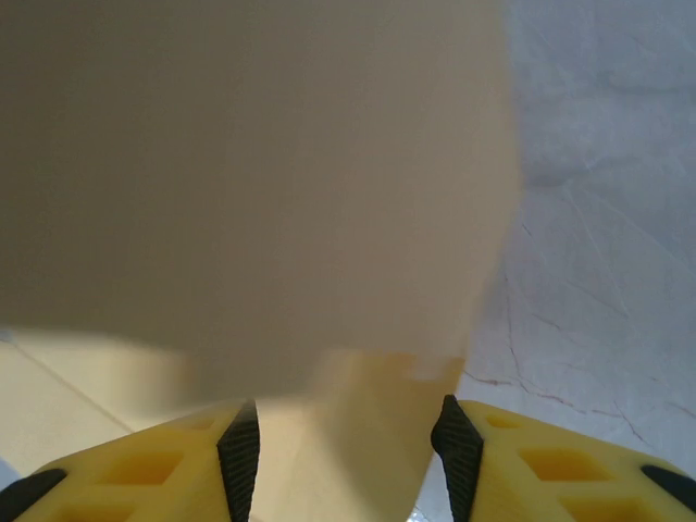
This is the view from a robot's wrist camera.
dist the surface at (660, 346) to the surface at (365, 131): 13.9 centimeters
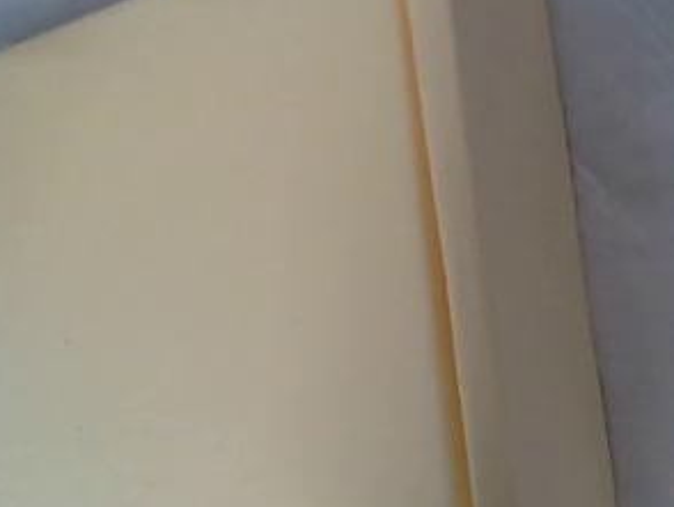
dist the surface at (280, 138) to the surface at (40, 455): 6.6 centimeters
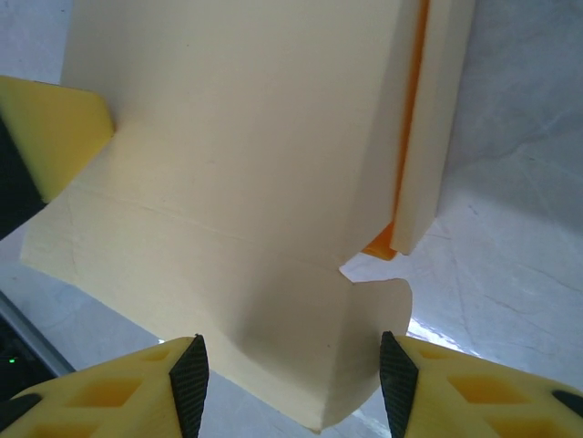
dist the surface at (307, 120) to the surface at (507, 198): 7.9 centimeters
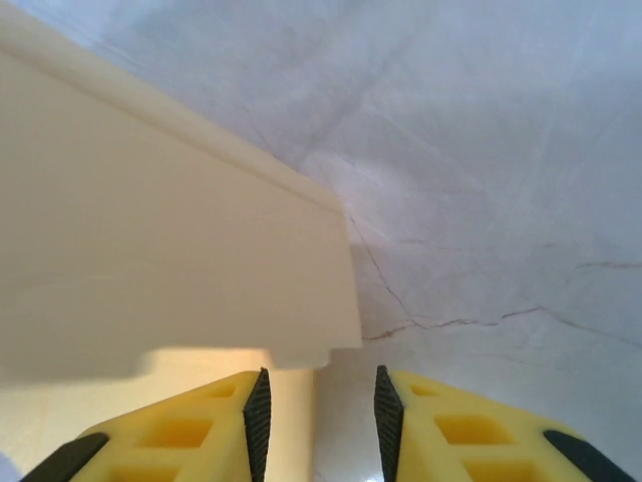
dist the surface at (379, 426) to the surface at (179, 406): 4.5 centimeters
